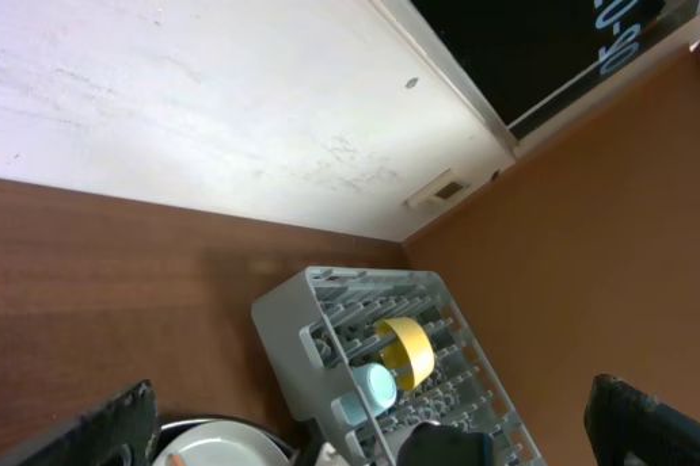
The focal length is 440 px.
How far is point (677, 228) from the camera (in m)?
0.884
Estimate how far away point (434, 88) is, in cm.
63.7
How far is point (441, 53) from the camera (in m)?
0.628
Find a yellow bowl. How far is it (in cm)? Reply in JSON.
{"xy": [409, 352], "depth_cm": 65.1}
